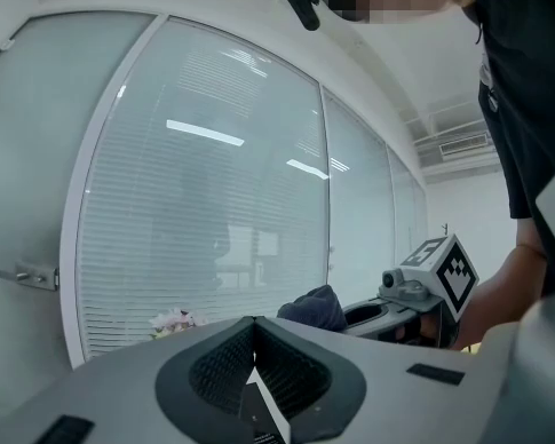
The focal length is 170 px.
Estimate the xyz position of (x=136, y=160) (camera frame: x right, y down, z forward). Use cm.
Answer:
(-44.3, -20.8, 43.5)

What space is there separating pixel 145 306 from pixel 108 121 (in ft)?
2.083

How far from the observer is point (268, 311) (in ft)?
2.208

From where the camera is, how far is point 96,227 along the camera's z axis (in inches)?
13.81

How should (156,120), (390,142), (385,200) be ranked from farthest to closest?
(390,142) > (385,200) > (156,120)

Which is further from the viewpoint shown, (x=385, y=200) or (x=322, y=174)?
(x=385, y=200)

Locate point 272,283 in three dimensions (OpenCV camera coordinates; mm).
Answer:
(-16, 257, 698)

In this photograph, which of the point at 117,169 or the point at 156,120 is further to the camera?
the point at 156,120

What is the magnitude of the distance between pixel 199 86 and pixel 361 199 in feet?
3.689

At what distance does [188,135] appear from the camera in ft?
1.779

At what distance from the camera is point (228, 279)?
0.591m

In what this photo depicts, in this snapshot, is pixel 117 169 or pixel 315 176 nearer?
pixel 117 169

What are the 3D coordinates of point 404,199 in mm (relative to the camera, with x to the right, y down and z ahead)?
(1433, -264, 1773)

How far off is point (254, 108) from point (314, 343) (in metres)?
0.882

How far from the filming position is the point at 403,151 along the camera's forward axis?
6.162 ft

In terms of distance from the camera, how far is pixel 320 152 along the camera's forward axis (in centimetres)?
94.9

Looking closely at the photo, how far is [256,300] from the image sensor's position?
649 millimetres

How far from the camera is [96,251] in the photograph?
0.344 m

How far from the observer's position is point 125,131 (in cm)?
41.1

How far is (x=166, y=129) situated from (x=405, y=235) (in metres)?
2.207

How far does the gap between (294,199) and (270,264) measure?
1.038ft

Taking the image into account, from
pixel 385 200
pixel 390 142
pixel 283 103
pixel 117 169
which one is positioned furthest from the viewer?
pixel 390 142

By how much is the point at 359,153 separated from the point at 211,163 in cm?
111.0
